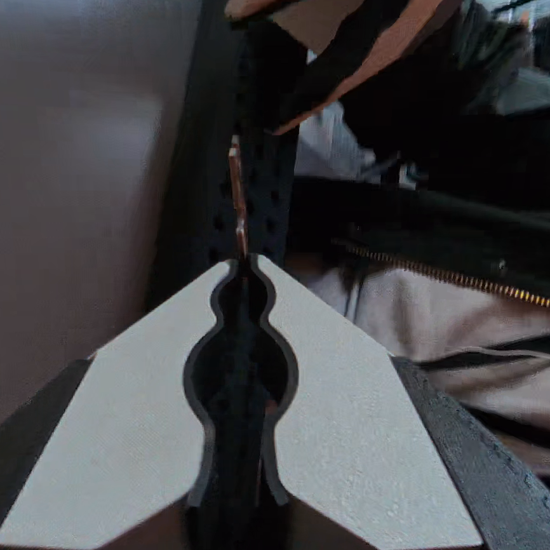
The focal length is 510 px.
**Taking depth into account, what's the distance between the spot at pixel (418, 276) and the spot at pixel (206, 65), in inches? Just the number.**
8.5

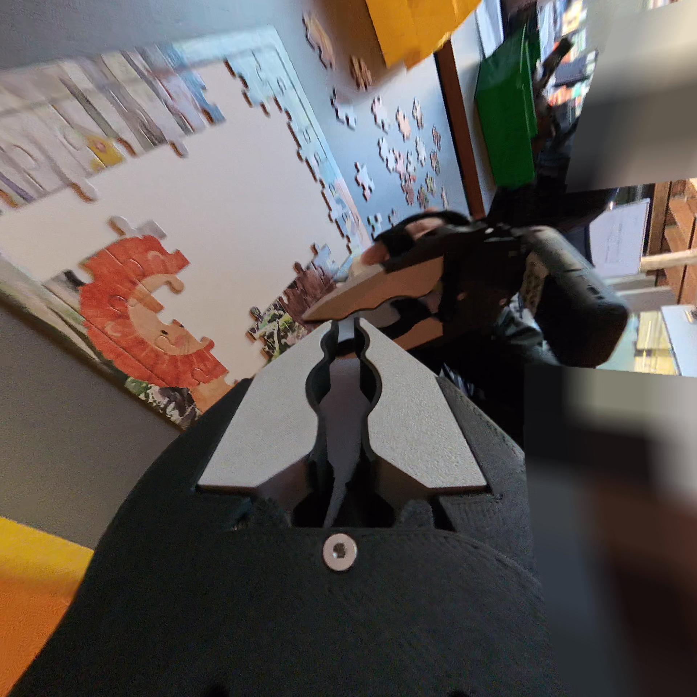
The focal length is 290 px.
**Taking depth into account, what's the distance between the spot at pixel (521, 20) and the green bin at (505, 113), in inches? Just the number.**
23.1

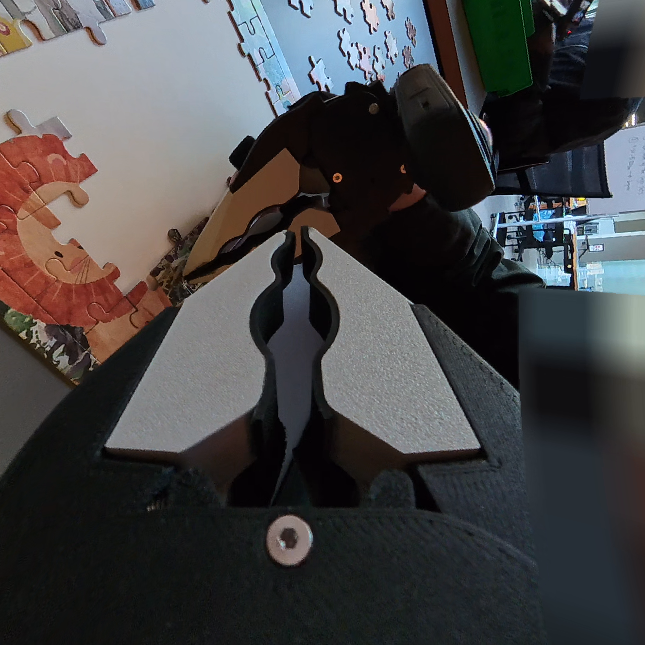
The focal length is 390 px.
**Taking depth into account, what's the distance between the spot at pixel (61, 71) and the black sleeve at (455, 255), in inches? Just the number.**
13.0

